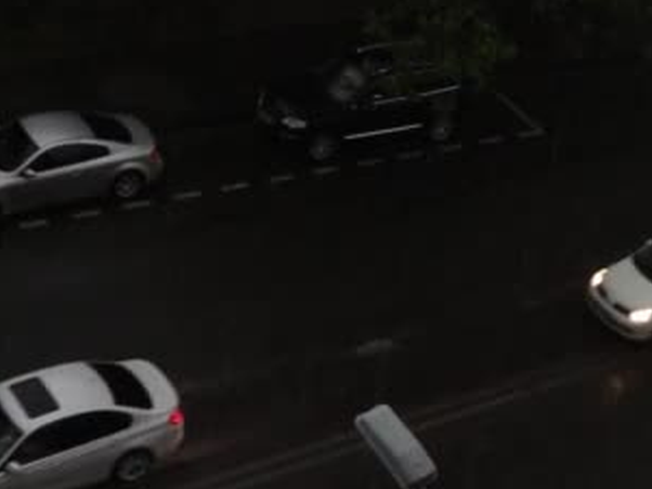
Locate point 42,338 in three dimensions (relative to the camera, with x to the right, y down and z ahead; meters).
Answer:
(-4.10, 1.37, 21.34)

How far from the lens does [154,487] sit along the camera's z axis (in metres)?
18.9

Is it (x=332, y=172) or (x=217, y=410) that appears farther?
(x=332, y=172)

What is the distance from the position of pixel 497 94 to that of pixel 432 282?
7093mm

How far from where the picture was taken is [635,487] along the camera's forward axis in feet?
63.6

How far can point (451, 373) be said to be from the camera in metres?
21.2

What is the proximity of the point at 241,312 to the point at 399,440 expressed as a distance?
1082 cm

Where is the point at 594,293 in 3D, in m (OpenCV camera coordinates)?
(4.20, 0.76, 22.39)

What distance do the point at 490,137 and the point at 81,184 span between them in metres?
8.01

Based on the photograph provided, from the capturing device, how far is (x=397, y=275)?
2343cm

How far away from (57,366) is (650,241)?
9.84 metres

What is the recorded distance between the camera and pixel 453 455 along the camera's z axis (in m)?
19.8

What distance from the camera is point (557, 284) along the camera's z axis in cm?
2340

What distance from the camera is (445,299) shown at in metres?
22.9

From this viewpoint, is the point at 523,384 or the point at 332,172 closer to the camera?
the point at 523,384

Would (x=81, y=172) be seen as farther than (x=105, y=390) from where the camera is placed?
Yes

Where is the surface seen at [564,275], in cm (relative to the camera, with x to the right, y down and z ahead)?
(393, 51, 2363)

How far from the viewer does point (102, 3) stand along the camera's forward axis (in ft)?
99.5

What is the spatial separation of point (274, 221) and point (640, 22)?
39.0 ft

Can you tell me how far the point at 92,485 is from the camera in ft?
61.4

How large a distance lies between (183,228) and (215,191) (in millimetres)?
1290
